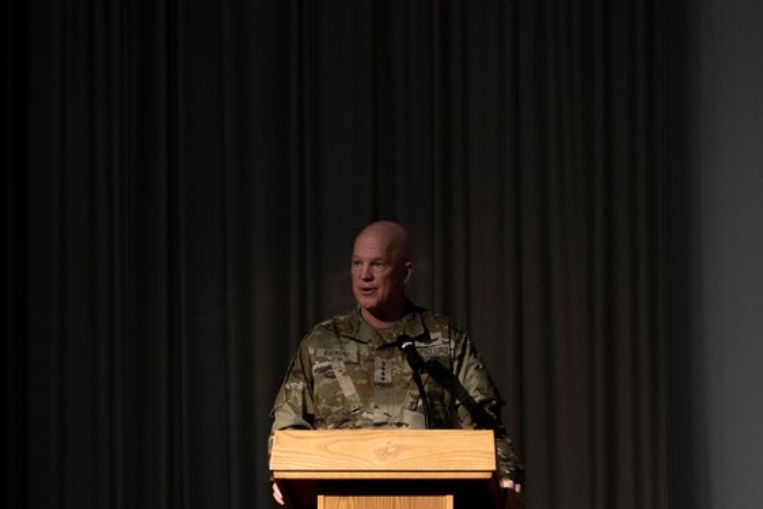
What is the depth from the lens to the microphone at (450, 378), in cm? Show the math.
Edge pixels: (401, 336), (500, 432)
Real span across the line of sight ≈ 35.9 cm
Span in the image = sqrt((500 - 401)^2 + (432 - 336)^2) = 138 px
Focal length ≈ 3700 px
Distance from the camera = focal length * real span / span in the image = 3700 * 35.9 / 138 = 962.5 cm
